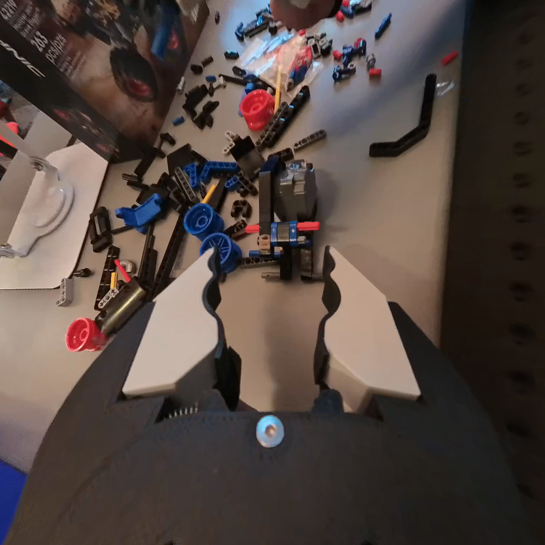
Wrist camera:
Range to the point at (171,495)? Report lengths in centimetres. Approximately 4 cm
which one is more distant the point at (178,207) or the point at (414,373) The point at (178,207)
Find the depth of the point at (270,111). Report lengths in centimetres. Approximately 23 cm
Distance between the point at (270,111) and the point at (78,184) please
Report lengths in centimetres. Approximately 28 cm
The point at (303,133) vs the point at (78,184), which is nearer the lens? The point at (303,133)
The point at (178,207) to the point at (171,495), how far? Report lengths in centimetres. Approximately 23 cm
